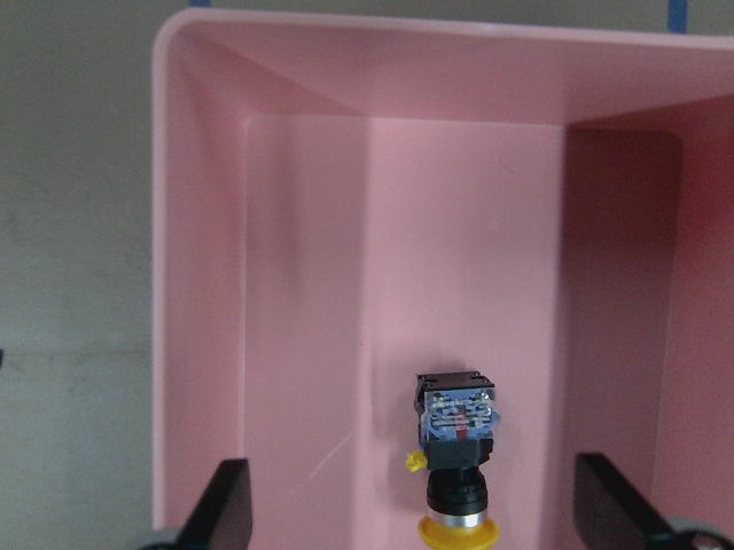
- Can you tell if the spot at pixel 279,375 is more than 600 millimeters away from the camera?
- no
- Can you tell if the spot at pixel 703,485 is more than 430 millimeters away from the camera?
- no
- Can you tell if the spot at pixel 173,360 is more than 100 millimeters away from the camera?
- yes
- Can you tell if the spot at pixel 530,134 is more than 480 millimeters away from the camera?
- no
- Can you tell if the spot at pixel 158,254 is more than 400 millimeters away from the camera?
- no
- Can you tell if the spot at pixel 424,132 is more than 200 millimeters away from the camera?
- yes
